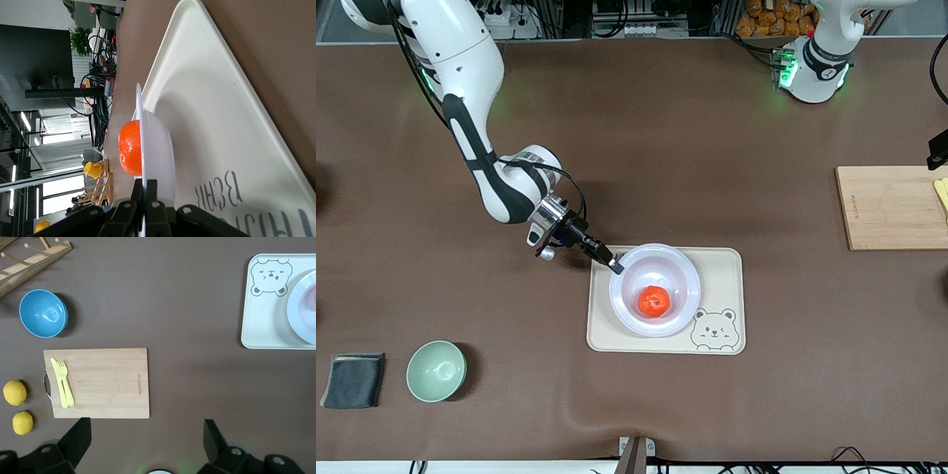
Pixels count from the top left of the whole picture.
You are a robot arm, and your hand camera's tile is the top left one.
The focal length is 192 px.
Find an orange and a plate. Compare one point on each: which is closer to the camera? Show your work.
Orange: pixel (129, 147), depth: about 22.9 cm
Plate: pixel (158, 148), depth: about 18.1 cm
Depths: 18.1 < 22.9
Closer: plate
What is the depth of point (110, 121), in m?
0.818
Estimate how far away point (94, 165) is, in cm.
97.3
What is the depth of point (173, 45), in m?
0.247
